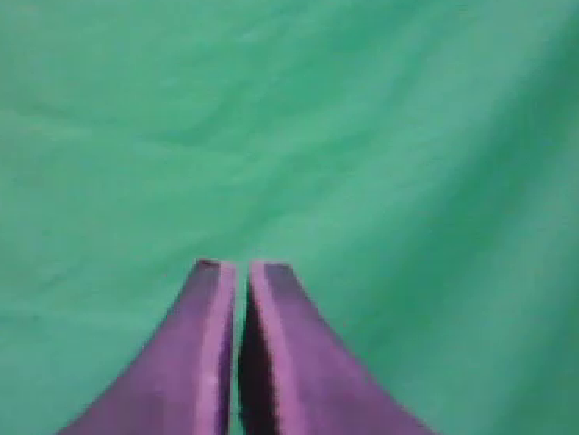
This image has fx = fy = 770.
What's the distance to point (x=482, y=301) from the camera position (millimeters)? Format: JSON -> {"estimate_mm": 1020}
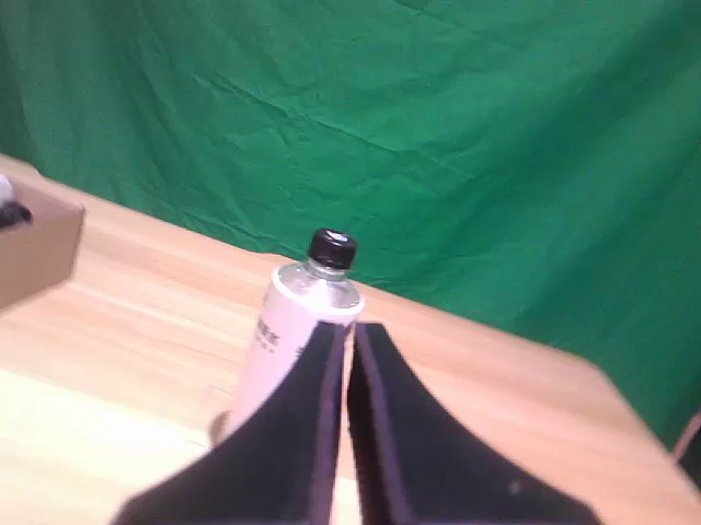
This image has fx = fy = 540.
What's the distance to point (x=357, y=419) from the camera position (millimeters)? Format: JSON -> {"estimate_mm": 105}
